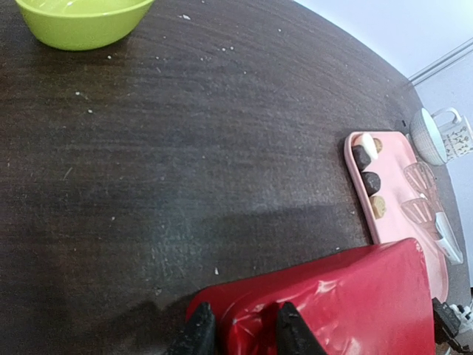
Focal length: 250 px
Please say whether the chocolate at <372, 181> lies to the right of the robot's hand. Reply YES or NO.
YES

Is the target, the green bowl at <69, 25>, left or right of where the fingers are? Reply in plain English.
The green bowl at <69, 25> lies to the gripper's left.

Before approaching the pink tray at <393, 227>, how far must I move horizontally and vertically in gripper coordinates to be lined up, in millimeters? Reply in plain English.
The sideways and vertical offset from the gripper's axis to the pink tray at <393, 227> is 189 mm to the right and 76 mm down.

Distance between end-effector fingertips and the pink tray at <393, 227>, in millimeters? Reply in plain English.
From the end effector fingertips to the pink tray at <393, 227> it is 263 mm.

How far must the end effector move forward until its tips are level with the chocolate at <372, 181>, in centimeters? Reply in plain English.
To be level with the chocolate at <372, 181>, the gripper must still advance 16.5 cm.

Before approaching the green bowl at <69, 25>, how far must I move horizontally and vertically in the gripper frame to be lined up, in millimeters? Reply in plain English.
To center the green bowl at <69, 25> on the tool axis, the gripper moves 106 mm to the left and 131 mm up.

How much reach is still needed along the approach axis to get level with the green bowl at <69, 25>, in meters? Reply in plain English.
The fingertips would draw even with the green bowl at <69, 25> after a forward move of 0.069 m.

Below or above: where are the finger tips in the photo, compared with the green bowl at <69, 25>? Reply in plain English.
The finger tips appear below the green bowl at <69, 25> in the photo.

